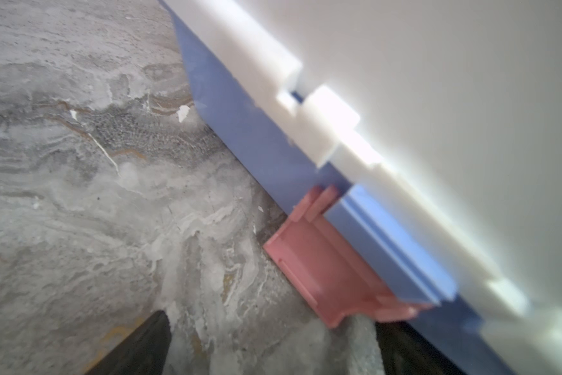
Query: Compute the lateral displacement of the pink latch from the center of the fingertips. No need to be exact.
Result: 1 in to the right.
